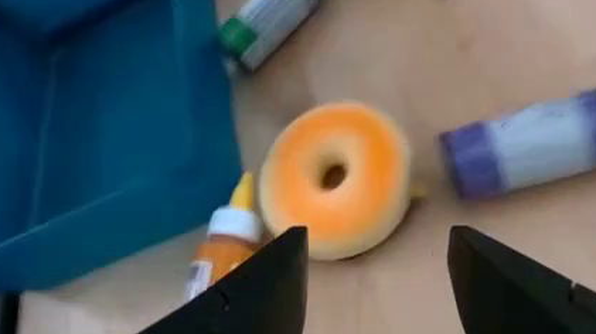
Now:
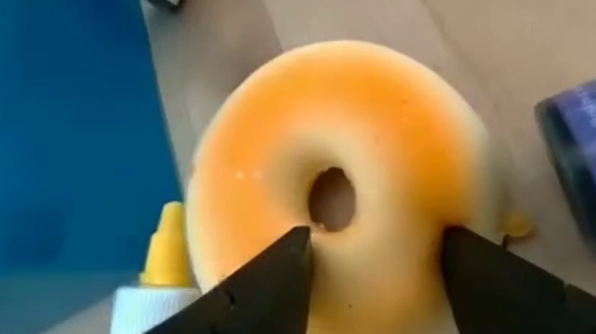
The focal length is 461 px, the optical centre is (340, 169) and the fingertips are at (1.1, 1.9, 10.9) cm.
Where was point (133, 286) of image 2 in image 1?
[225, 208]
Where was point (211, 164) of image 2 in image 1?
[277, 156]
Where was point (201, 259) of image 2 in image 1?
[265, 201]
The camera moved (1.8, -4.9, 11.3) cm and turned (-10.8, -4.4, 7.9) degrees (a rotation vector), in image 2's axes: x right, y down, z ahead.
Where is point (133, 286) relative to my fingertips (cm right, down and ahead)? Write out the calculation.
Match in image 1: (225, 208)
Lens distortion: small
Corrected for the turn = (225, 208) rotated by (10.8, 4.4, -7.9) degrees = (262, 134)
Shift in y = 134 - 286 = -152 px
Pixels from centre = 134 - 169 = -35 px
Depth = (focal length * move down - pixels from centre * move ahead) / shift = (461 * (-4.9) - (-35) * 11.3) / (-152) = (-2258.9 - (-395.5)) / (-152) = -1863.4 / (-152) = 12.3 cm
Right of the camera = (x - centre x) * depth / focal length = (133 - 340) * 12.3 / 461 = -5.5 cm
Down from the camera = (y - centre y) * depth / focal length = (286 - 169) * 12.3 / 461 = 3.1 cm
Offset = (right, down, depth) - fingertips = (-5.5, 3.1, 12.3) - (1.1, 1.9, 10.9) = (-6.6, 1.2, 1.4) cm
Would the fingertips close on that exact spot? no
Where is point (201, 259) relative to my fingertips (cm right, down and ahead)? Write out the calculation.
Match in image 1: (265, 201)
Lens distortion: small
Corrected for the turn = (265, 201) rotated by (10.8, 4.4, -7.9) degrees = (300, 122)
Shift in y = 122 - 259 = -137 px
Pixels from centre = 122 - 169 = -47 px
Depth = (focal length * move down - pixels from centre * move ahead) / shift = (461 * (-4.9) - (-47) * 11.3) / (-137) = (-2258.9 - (-531.1)) / (-137) = -1727.8 / (-137) = 12.6 cm
Right of the camera = (x - centre x) * depth / focal length = (201 - 340) * 12.6 / 461 = -3.8 cm
Down from the camera = (y - centre y) * depth / focal length = (259 - 169) * 12.6 / 461 = 2.5 cm
Offset = (right, down, depth) - fingertips = (-3.8, 2.5, 12.6) - (1.1, 1.9, 10.9) = (-4.9, 0.6, 1.7) cm
Would the fingertips close on that exact spot? maybe
